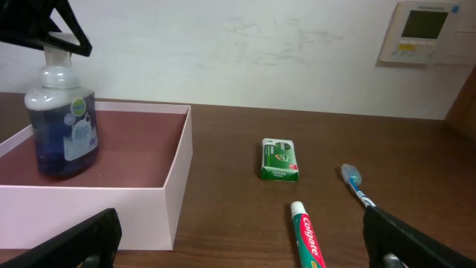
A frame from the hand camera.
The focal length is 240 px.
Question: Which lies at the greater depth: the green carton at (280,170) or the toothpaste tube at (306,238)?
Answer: The more distant is the green carton.

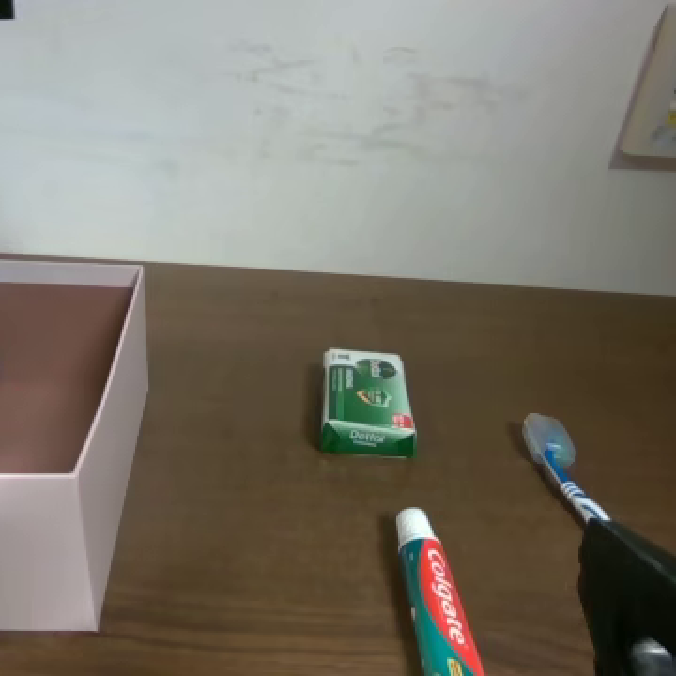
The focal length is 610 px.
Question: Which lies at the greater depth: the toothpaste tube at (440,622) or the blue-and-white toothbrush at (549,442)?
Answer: The more distant is the blue-and-white toothbrush.

